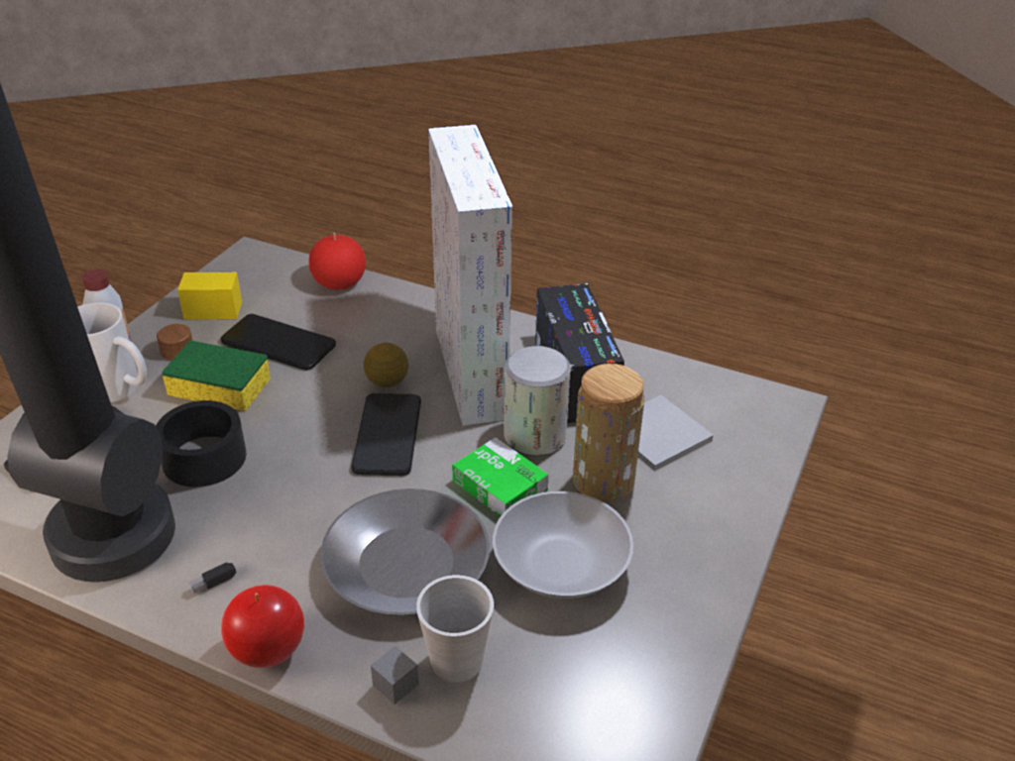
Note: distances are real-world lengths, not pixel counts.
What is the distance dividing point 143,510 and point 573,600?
0.457 metres

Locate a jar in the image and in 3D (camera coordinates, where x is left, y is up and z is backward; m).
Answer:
[608, 431], at (-0.105, -0.053, -1.079)

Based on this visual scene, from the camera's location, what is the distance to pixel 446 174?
112.9cm

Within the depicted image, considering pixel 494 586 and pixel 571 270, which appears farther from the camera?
pixel 571 270

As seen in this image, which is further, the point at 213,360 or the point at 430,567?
the point at 213,360

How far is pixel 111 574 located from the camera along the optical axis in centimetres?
104.3

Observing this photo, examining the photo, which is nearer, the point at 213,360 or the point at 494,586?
the point at 494,586

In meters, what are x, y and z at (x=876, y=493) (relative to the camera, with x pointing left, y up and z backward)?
(-0.726, -0.223, -2.033)

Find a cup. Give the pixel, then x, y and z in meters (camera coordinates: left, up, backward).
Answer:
(455, 615), at (0.049, -0.223, -0.978)

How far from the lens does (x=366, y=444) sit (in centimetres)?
120.8

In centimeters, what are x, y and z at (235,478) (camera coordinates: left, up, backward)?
(30.8, -11.1, -117.3)

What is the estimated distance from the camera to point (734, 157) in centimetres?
318.8

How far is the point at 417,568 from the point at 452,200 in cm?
38.7

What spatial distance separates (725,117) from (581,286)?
230.1cm

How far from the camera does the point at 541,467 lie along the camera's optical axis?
3.913 ft

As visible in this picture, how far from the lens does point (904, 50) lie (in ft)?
12.850

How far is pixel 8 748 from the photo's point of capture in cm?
157.6

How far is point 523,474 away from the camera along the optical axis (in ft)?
3.757

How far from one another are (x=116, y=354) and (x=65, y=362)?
0.342 m
